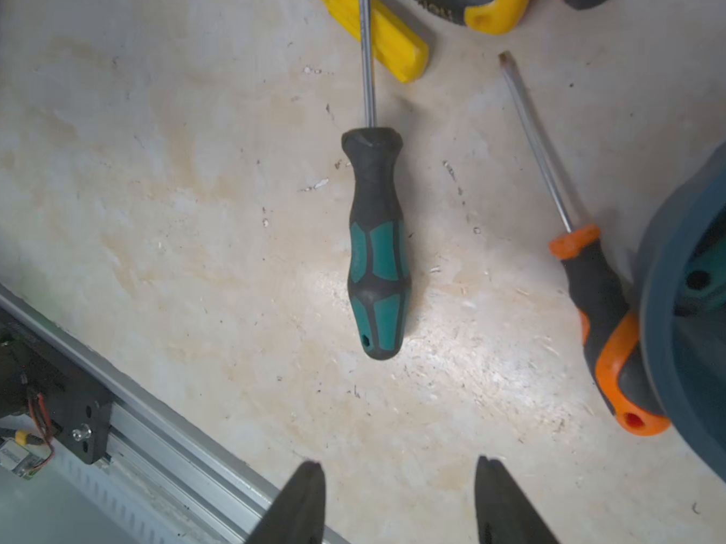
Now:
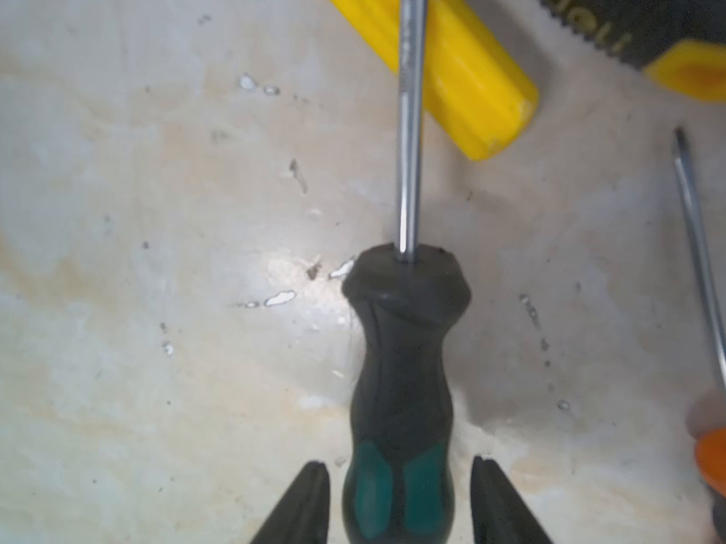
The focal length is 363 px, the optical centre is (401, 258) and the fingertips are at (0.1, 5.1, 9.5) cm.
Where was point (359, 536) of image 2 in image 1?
[351, 283]
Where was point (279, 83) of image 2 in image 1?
[321, 67]
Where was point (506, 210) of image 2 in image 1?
[430, 113]
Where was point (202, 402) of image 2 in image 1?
[281, 256]
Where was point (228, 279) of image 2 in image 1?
[297, 175]
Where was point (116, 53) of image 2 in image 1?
[252, 66]
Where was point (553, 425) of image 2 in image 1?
[473, 245]
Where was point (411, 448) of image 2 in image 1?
[374, 222]
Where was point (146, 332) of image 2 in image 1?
[255, 214]
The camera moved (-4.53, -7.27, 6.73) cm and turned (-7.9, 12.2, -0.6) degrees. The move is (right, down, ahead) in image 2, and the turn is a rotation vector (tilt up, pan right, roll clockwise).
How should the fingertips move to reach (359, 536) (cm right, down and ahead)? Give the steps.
In image 1: (351, 283)
Lens distortion: small
Corrected for the turn = (351, 283) rotated by (7.9, -12.2, 0.6) degrees = (268, 232)
Shift in y = 232 - 536 = -304 px
Pixels from centre = 232 - 258 = -26 px
Depth = (focal length * move down - pixels from centre * move ahead) / shift = (363 * (-7.27) - (-26) * 6.73) / (-304) = (-2639.01 - (-174.98)) / (-304) = -2464.03 / (-304) = 8.1 cm
Right of the camera ~ -0.9 cm
Down from the camera ~ 5.8 cm
Offset = (right, down, depth) - fingertips = (-0.9, 5.8, 8.1) - (0.1, 5.1, 9.5) = (-1.0, 0.7, -1.4) cm
Between the fingers? yes
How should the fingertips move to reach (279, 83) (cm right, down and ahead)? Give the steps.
In image 1: (321, 67)
Lens distortion: small, but non-square pixels can throw off triangulation
Estimated depth ~ 8.4 cm
Right of the camera ~ -2.8 cm
Down from the camera ~ -3.8 cm
Offset = (right, down, depth) - fingertips = (-2.8, -3.8, 8.4) - (0.1, 5.1, 9.5) = (-2.9, -8.9, -1.1) cm
Between the fingers? no
